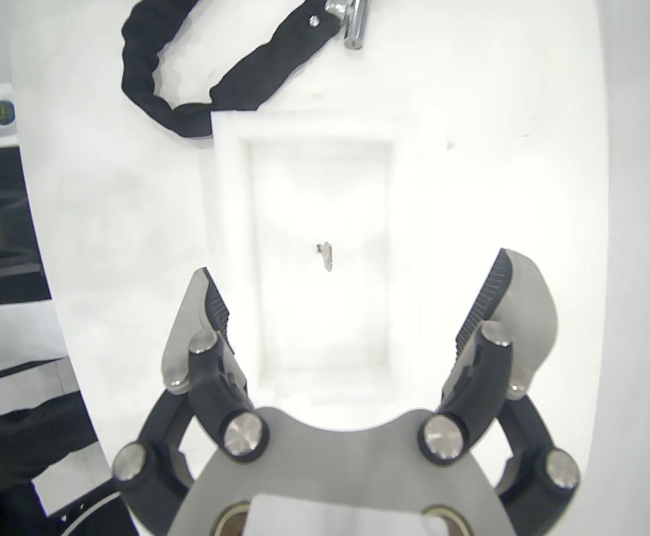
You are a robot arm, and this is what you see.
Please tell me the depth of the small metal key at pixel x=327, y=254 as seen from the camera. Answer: Looks like 260 mm.
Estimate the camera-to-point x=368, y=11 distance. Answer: 220 mm or so.
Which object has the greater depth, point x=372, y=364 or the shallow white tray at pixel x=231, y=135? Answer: Point x=372, y=364 is further.
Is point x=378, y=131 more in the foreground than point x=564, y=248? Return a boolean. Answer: true
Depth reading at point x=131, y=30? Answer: Depth: 205 mm.
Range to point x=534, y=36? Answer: About 231 mm from the camera.
